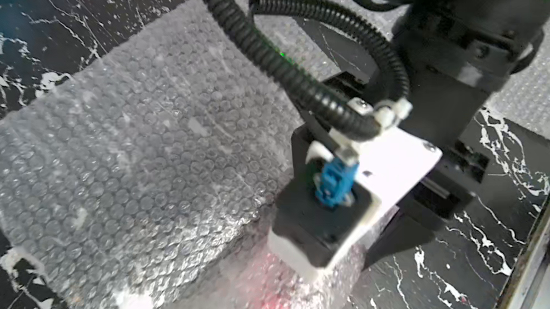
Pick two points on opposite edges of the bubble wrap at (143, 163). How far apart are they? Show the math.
Actual span ≈ 17.2 cm
Edges: (68, 80), (222, 251)
Span in pixels = sqrt((222 - 68)^2 + (251 - 80)^2) = 230 px
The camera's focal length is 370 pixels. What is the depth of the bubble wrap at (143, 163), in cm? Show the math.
Distance from the camera = focal length * actual span / span in pixels = 370 * 17.2 / 230 = 27.7 cm
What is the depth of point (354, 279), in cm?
30.4
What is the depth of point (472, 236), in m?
0.35
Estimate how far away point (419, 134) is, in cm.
18.1
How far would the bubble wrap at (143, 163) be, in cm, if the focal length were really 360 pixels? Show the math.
Distance from the camera = focal length * actual span / span in pixels = 360 * 17.2 / 230 = 26.9 cm
